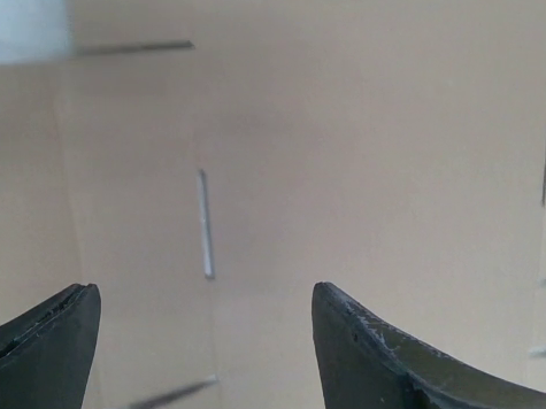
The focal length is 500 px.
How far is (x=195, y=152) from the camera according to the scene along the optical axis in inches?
9.92

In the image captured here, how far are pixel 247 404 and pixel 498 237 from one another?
21.1 centimetres

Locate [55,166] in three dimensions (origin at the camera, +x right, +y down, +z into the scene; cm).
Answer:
(-10.2, -1.8, 22.3)

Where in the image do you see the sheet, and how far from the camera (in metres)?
[379, 149], 0.303 metres

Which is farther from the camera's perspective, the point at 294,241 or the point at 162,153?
the point at 294,241

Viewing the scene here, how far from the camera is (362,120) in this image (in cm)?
29.4

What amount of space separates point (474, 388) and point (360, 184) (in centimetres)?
23.1

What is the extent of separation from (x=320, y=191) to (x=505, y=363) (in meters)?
0.226

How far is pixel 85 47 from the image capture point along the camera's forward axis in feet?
0.720

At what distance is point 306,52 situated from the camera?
270 mm

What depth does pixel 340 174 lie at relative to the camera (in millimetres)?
294

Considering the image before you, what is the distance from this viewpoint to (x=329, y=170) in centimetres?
29.0

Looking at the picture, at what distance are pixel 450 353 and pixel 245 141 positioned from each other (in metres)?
0.223

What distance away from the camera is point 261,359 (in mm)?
294

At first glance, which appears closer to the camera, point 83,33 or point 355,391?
point 355,391

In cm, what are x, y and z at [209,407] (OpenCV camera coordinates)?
(-3.7, 11.8, 28.4)

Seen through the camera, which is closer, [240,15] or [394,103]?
[240,15]

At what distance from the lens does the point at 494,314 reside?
0.378m
